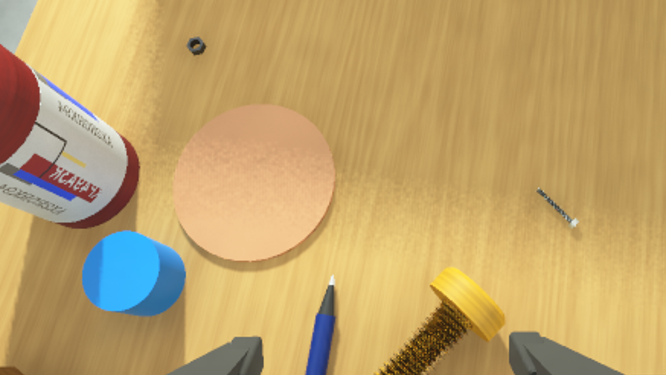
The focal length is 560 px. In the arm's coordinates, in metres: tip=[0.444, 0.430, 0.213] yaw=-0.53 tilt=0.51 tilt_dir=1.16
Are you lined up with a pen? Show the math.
Pen: at (322, 337)
Where the gripper would land: (403, 356)
Offset right in the picture ≈ -0.041 m
Offset up in the picture ≈ 0.010 m
Picture right, in the arm's axes = (cos(yaw), sin(yaw)) = (cos(-0.53), sin(-0.53)) = (0.863, -0.506)
Picture up, in the arm's axes = (-sin(yaw), cos(yaw)) = (0.506, 0.863)
Move = offset right × picture right + offset up × picture up = -0.041 × (0.863, -0.506) + 0.010 × (0.506, 0.863) = (-0.030, 0.029) m
Goal = tip + move = (0.444, 0.430) + (-0.030, 0.029) = (0.414, 0.459) m
Length of the move = √((-0.030)² + 0.029²) = 0.042 m
Lined up (within 0.02 m)? 0.042 ≥ 0.02, so no
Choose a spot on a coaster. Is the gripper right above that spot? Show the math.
Coaster: at (253, 183)
Where the gripper would land: (403, 356)
Offset right in the picture ≈ -0.082 m
Offset up in the picture ≈ 0.094 m
Picture right, in the arm's axes = (cos(yaw), sin(yaw)) = (cos(-0.53), sin(-0.53)) = (0.863, -0.506)
Picture up, in the arm's axes = (-sin(yaw), cos(yaw)) = (0.506, 0.863)
Move = offset right × picture right + offset up × picture up = -0.082 × (0.863, -0.506) + 0.094 × (0.506, 0.863) = (-0.023, 0.123) m
Goal = tip + move = (0.444, 0.430) + (-0.023, 0.123) = (0.421, 0.553) m
Length of the move = √((-0.023)² + 0.123²) = 0.125 m
Lined up (within 0.02 m)? 0.125 ≥ 0.02, so no
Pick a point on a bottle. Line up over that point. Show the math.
Bottle: at (29, 139)
Where the gripper would land: (403, 356)
Offset right in the picture ≈ -0.155 m
Offset up in the picture ≈ 0.090 m
Picture right, in the arm's axes = (cos(yaw), sin(yaw)) = (cos(-0.53), sin(-0.53)) = (0.863, -0.506)
Picture up, in the arm's axes = (-sin(yaw), cos(yaw)) = (0.506, 0.863)
Move = offset right × picture right + offset up × picture up = -0.155 × (0.863, -0.506) + 0.090 × (0.506, 0.863) = (-0.088, 0.156) m
Goal = tip + move = (0.444, 0.430) + (-0.088, 0.156) = (0.356, 0.586) m
Length of the move = √((-0.088)² + 0.156²) = 0.179 m
Already lined up (within 0.02 m)? 0.179 ≥ 0.02, so no
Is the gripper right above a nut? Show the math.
Nut: at (198, 49)
Where the gripper would land: (403, 356)
Offset right in the picture ≈ -0.121 m
Offset up in the picture ≈ 0.183 m
Picture right, in the arm's axes = (cos(yaw), sin(yaw)) = (cos(-0.53), sin(-0.53)) = (0.863, -0.506)
Picture up, in the arm's axes = (-sin(yaw), cos(yaw)) = (0.506, 0.863)
Move = offset right × picture right + offset up × picture up = -0.121 × (0.863, -0.506) + 0.183 × (0.506, 0.863) = (-0.012, 0.219) m
Goal = tip + move = (0.444, 0.430) + (-0.012, 0.219) = (0.432, 0.649) m
Length of the move = √((-0.012)² + 0.219²) = 0.219 m
Lined up (within 0.02 m)? 0.219 ≥ 0.02, so no
